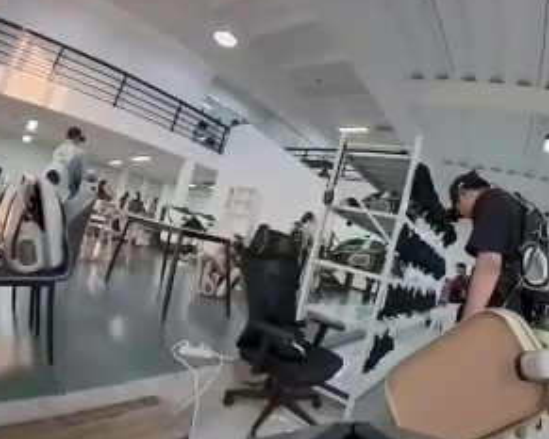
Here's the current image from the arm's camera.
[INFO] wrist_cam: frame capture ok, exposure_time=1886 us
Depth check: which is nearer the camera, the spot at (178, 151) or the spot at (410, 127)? spot at (410, 127)
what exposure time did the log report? The log reported an exposure time of 1886 us.
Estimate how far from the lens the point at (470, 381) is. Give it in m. 0.19
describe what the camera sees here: A large indoor workspace with a railed upper level, tables, an office chair, a white shelving rack, rows of dark items hanging behind it, and several people around.
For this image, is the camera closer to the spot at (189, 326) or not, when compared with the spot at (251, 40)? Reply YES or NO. YES
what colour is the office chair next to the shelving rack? The office chair is black.
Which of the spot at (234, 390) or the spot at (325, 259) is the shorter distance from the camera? spot at (234, 390)
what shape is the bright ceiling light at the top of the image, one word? Round
